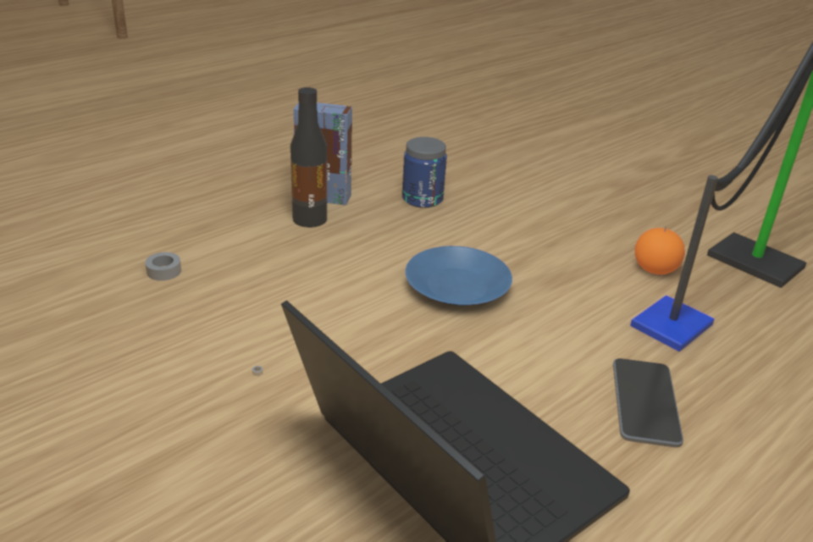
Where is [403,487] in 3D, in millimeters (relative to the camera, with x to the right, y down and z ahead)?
(-3, 230, 864)

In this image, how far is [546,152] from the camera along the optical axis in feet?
5.525

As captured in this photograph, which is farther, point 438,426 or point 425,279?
point 425,279

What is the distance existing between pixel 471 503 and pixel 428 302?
1.715 feet

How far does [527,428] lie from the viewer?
975mm

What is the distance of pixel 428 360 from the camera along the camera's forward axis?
107.4 centimetres

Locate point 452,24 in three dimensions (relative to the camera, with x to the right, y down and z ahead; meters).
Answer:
(0.139, -0.743, 2.444)

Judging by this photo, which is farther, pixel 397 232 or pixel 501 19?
pixel 501 19

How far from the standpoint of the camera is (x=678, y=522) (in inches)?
34.64

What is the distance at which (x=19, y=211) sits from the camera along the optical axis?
4.516 feet

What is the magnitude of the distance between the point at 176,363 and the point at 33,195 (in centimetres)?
56.8

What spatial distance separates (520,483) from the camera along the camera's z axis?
2.949 feet

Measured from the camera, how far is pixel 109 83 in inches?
74.65

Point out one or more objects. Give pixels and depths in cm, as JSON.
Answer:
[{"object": "jar", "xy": [424, 172], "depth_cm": 141.0}]

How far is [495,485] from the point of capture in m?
0.896

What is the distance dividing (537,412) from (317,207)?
0.545 m

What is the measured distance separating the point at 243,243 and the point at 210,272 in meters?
0.096

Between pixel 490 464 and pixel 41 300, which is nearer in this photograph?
pixel 490 464
